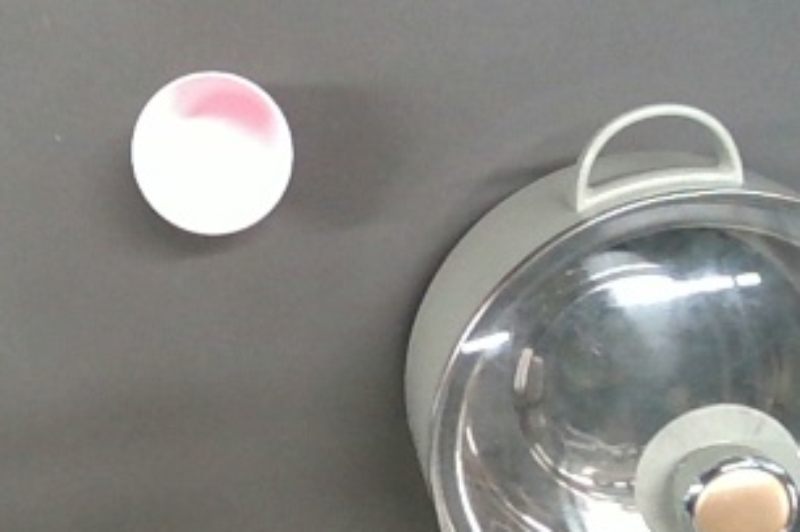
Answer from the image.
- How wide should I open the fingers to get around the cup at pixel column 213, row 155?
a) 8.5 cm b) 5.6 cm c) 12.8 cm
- a) 8.5 cm
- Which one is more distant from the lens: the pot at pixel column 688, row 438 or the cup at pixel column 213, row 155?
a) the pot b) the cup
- b) the cup
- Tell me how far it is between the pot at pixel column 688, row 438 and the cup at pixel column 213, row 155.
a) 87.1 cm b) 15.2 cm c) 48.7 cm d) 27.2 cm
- d) 27.2 cm
